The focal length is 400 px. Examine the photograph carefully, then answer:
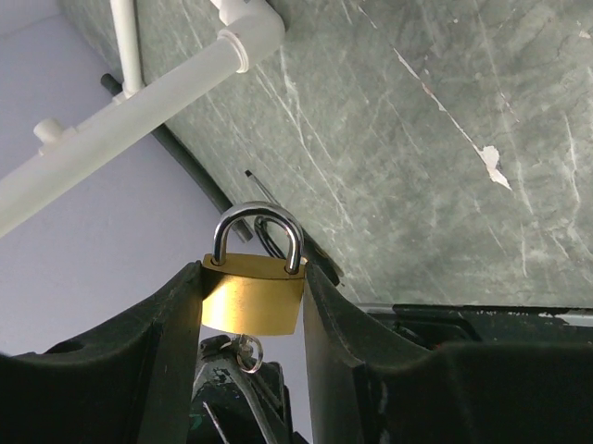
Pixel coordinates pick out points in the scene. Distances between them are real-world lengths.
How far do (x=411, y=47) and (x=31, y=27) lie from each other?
74.3cm

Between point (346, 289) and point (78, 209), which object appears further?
point (78, 209)

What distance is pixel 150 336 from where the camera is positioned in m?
0.079

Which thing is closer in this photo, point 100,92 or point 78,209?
point 78,209

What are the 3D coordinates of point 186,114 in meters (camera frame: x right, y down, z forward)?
(-0.160, -0.157, 0.573)

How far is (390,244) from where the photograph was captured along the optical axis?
41.4 centimetres

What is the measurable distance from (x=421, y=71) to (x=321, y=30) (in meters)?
0.081

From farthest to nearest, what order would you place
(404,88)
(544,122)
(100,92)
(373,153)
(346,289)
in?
(100,92), (346,289), (373,153), (404,88), (544,122)

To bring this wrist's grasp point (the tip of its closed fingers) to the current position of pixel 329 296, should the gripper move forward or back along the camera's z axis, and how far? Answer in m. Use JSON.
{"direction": "back", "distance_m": 0.042}

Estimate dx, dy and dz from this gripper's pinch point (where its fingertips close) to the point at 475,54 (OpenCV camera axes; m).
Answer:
(0.111, -0.107, 0.070)

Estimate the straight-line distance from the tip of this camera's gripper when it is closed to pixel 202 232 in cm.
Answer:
58.7

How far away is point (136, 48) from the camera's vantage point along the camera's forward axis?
20.51 inches

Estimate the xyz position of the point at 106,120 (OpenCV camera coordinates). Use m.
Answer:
(-0.121, -0.064, 0.246)

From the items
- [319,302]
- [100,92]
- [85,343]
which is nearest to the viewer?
[85,343]

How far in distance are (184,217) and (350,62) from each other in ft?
1.630

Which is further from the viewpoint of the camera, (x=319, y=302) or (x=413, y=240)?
(x=413, y=240)

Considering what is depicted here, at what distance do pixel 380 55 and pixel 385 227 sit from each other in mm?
179

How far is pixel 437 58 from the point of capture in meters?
0.237

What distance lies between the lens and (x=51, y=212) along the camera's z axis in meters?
0.638

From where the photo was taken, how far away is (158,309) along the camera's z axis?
9.3 cm

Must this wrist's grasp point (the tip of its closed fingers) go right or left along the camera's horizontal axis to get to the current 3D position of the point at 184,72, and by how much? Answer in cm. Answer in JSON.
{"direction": "left", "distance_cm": 6.0}

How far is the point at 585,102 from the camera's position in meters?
0.199

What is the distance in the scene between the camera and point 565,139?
8.55 inches

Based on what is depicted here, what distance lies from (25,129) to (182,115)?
0.304m

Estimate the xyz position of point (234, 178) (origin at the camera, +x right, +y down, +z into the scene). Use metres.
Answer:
(-0.094, -0.066, 0.602)

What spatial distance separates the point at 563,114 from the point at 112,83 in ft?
2.275

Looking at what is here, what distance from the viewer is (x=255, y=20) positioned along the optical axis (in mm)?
284
